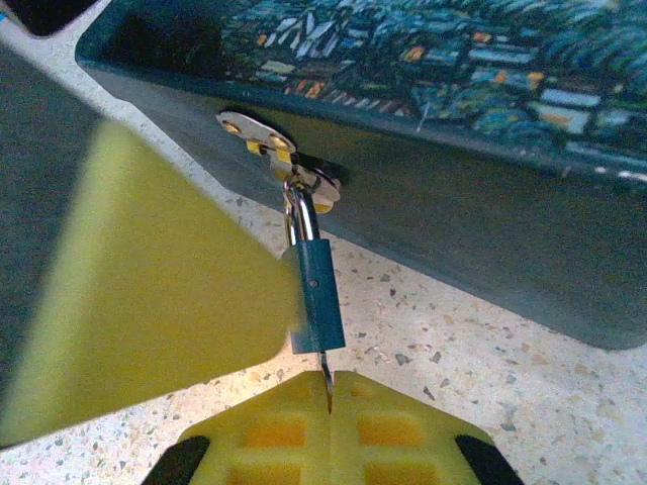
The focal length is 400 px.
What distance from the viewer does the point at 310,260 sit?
8.7cm

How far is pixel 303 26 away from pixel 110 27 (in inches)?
2.57

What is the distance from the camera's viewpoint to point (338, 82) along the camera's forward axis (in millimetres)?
69

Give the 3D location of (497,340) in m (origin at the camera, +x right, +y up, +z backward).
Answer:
(0.048, -0.026, -0.109)

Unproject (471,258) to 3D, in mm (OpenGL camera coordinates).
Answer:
(32, -2, -85)

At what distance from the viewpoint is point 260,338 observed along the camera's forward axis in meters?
0.06

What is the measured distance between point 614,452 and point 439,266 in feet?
0.19

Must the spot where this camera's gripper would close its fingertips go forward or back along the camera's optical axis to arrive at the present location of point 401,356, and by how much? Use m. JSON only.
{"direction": "forward", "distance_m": 0.025}

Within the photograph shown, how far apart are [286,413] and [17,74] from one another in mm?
63

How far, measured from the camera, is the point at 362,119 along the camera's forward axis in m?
0.06

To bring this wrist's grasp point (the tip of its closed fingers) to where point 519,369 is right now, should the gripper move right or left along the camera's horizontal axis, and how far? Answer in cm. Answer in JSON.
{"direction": "right", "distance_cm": 5.0}

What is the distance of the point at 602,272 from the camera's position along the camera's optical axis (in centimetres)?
6.6

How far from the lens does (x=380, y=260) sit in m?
0.13

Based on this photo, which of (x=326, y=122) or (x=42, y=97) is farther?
(x=326, y=122)

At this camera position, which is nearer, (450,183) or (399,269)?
(450,183)

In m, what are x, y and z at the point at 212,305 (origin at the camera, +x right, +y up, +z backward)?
(-0.015, -0.008, -0.054)

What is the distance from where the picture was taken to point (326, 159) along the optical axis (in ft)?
0.26

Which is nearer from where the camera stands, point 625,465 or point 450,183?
point 450,183

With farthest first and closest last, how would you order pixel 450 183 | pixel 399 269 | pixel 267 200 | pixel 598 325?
pixel 267 200 → pixel 399 269 → pixel 598 325 → pixel 450 183

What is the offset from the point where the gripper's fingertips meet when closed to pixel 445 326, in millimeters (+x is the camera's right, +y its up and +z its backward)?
(34, 11, -23)

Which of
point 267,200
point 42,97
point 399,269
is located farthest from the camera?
point 267,200

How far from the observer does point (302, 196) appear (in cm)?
9.1

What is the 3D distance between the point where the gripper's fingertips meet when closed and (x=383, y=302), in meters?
0.04

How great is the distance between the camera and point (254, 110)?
77 millimetres

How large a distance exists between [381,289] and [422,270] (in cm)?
1.6
